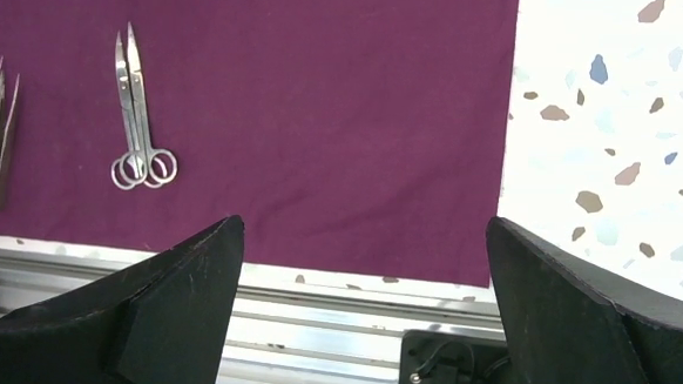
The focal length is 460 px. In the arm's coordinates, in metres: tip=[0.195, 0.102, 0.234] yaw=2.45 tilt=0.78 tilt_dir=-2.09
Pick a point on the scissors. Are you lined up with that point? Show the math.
Scissors: pixel (149, 166)
Where the gripper would land if lowered straight down: (413, 163)
Gap right in the picture ~ -0.230 m
Gap up in the picture ~ -0.005 m
Picture right, in the arm's axes = (cos(yaw), sin(yaw)) = (cos(2.45), sin(2.45)) = (-0.770, 0.638)
Picture up, in the arm's axes = (-sin(yaw), cos(yaw)) = (-0.638, -0.770)
Move = gap right * picture right + gap up * picture up = -0.230 * (-0.770, 0.638) + (-0.005) * (-0.638, -0.770) = (0.180, -0.143) m
Goal = tip + move = (0.195, 0.102) + (0.180, -0.143) = (0.375, -0.041) m
Distance to move = sqrt(0.180**2 + (-0.143)**2) = 0.230 m
Lined up (within 0.02 m)? 0.230 >= 0.02, so no
